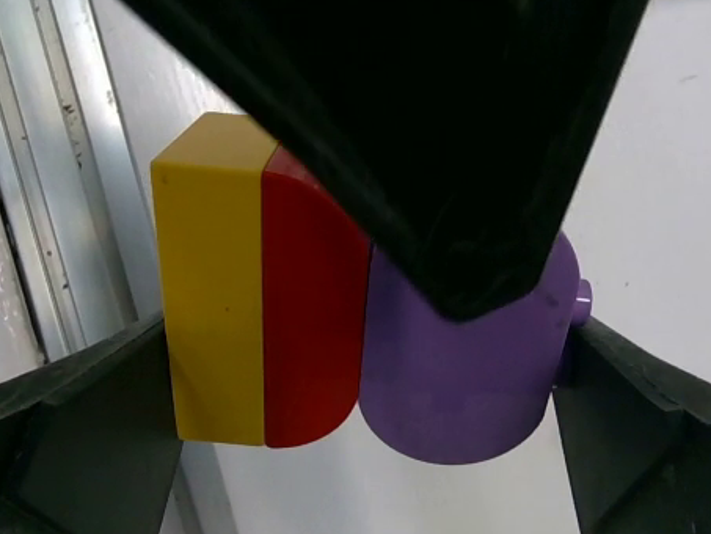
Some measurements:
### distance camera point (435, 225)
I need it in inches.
2.6 in.

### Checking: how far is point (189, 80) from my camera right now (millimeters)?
341 mm.

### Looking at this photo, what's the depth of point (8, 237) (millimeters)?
320 mm.

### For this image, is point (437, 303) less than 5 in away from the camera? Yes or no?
Yes.

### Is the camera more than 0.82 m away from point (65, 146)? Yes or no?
No.

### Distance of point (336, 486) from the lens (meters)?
0.352 m.

